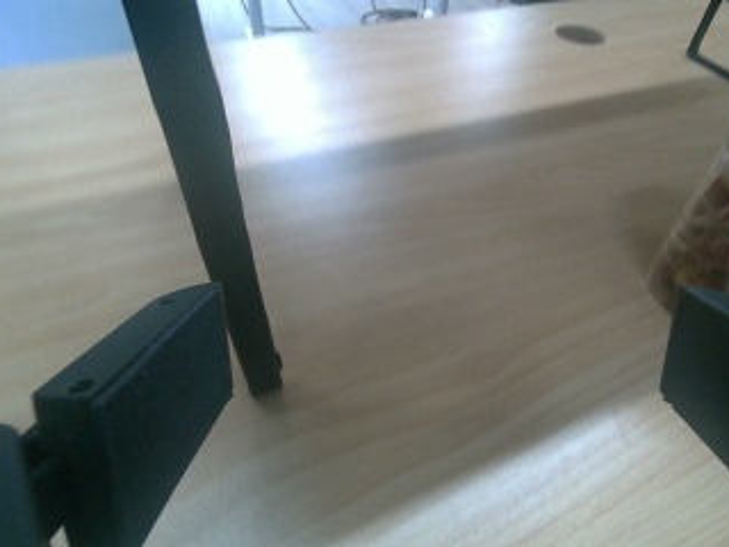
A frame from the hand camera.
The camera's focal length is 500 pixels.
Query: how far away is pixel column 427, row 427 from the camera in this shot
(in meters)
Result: It's 0.180 meters away.
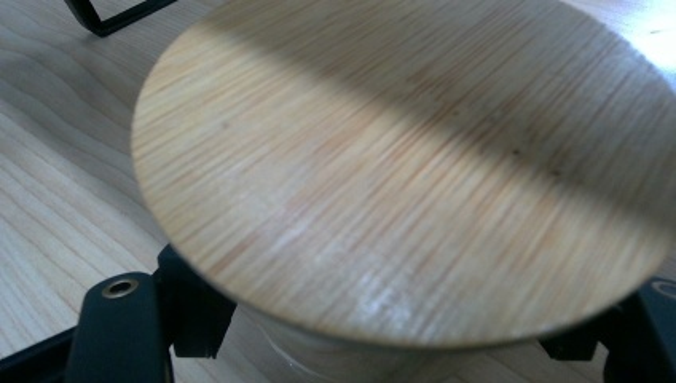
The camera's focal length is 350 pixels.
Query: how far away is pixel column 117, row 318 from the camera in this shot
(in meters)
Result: It's 0.062 meters away.
